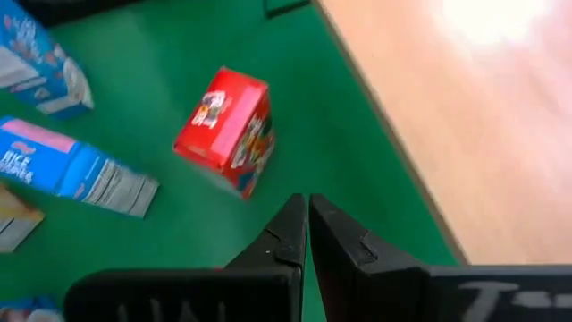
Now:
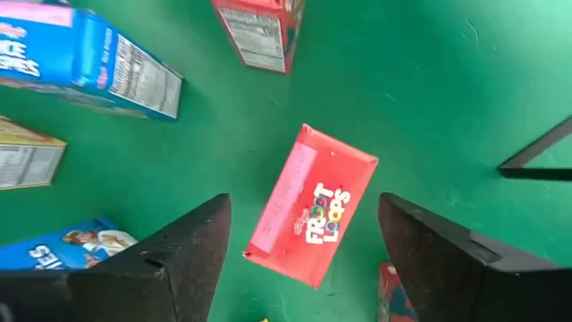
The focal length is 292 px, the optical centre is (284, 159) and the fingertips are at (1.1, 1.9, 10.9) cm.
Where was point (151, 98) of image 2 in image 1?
[121, 203]
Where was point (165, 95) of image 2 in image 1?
[137, 199]
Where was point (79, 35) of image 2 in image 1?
[71, 160]
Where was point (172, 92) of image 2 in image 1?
[145, 196]
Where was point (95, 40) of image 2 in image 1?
[82, 165]
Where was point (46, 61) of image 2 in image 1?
[38, 174]
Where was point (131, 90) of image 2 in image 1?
[103, 199]
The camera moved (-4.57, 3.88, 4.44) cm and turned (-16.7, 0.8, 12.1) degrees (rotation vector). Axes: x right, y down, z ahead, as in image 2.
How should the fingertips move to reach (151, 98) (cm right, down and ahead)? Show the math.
Match in image 1: (121, 203)
Lens distortion: small
Without the rotation = (121, 203) rotated by (16.7, -0.8, -12.1) degrees = (122, 151)
Shift in y = 151 - 98 = 53 px
Pixels from centre = 151 - 159 = -8 px
Depth = (focal length * move down - pixels from centre * move ahead) / shift = (292 * 3.88 - (-8) * 4.44) / 53 = (1132.96 - (-35.52)) / 53 = 1168.48 / 53 = 22.0 cm
Right of the camera = (x - centre x) * depth / focal length = (151 - 284) * 22.0 / 292 = -10.0 cm
Down from the camera = (y - centre y) * depth / focal length = (98 - 159) * 22.0 / 292 = -4.6 cm
Offset = (right, down, depth) - fingertips = (-10.0, -4.6, 22.0) - (1.1, 1.9, 10.9) = (-11.1, -6.5, 11.1) cm
Between the fingers? no
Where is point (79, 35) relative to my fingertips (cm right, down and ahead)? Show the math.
Match in image 1: (71, 160)
Lens distortion: small
Without the rotation = (71, 160) rotated by (16.7, -0.8, -12.1) degrees = (56, 120)
Shift in y = 120 - 35 = 85 px
Pixels from centre = 120 - 159 = -39 px
Depth = (focal length * move down - pixels from centre * move ahead) / shift = (292 * 3.88 - (-39) * 4.44) / 85 = (1132.96 - (-173.16)) / 85 = 1306.12 / 85 = 15.4 cm
Right of the camera: about -11.0 cm
Down from the camera: about -6.6 cm
Offset = (right, down, depth) - fingertips = (-11.0, -6.6, 15.4) - (1.1, 1.9, 10.9) = (-12.1, -8.5, 4.5) cm
Between the fingers? no
